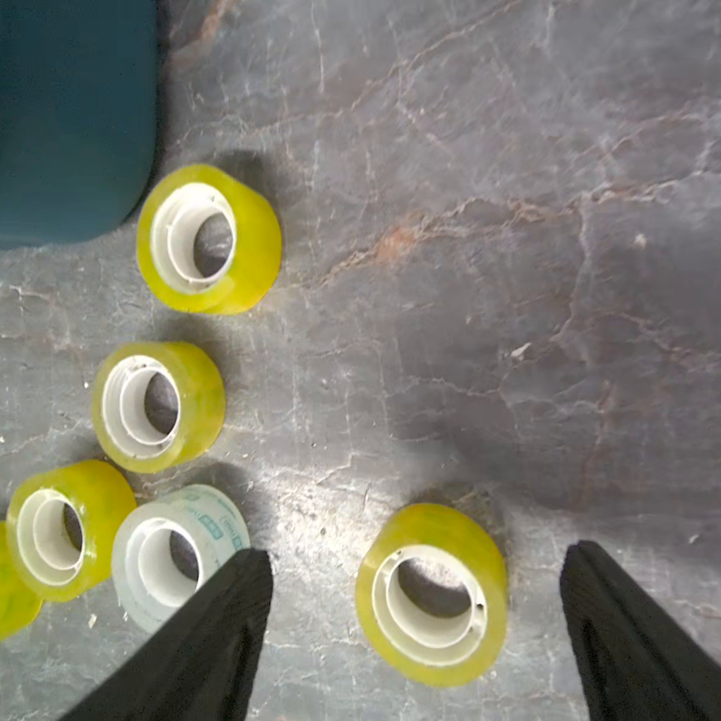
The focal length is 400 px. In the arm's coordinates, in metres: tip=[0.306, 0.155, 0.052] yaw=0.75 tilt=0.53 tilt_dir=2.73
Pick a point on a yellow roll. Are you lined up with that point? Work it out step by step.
Yellow roll: at (198, 193)
Going straight down, the gripper lands at: (443, 523)
Error right in the picture ≈ -0.088 m
Error up in the picture ≈ 0.104 m
Picture right, in the arm's axes = (cos(yaw), sin(yaw)) = (cos(0.75), sin(0.75)) = (0.732, 0.682)
Picture up, in the arm's axes = (-sin(yaw), cos(yaw)) = (-0.682, 0.732)
Move = error right · picture right + error up · picture up = -0.088 · (0.732, 0.682) + 0.104 · (-0.682, 0.732) = (-0.135, 0.016) m
Target = tip + move = (0.306, 0.155) + (-0.135, 0.016) = (0.171, 0.171) m
Distance to move = √((-0.135)² + 0.016²) = 0.136 m
Lined up (within 0.02 m)? 0.136 ≥ 0.02, so no
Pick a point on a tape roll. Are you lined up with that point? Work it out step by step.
Tape roll: at (443, 652)
Going straight down, the gripper lands at: (443, 523)
Error right in the picture ≈ 0.001 m
Error up in the picture ≈ -0.036 m
Picture right, in the arm's axes = (cos(yaw), sin(yaw)) = (cos(0.75), sin(0.75)) = (0.732, 0.682)
Picture up, in the arm's axes = (-sin(yaw), cos(yaw)) = (-0.682, 0.732)
Move = error right · picture right + error up · picture up = 0.001 · (0.732, 0.682) + (-0.036) · (-0.682, 0.732) = (0.025, -0.026) m
Target = tip + move = (0.306, 0.155) + (0.025, -0.026) = (0.331, 0.129) m
Distance to move = √(0.025² + (-0.026)²) = 0.036 m
Lined up (within 0.02 m)? 0.036 ≥ 0.02, so no
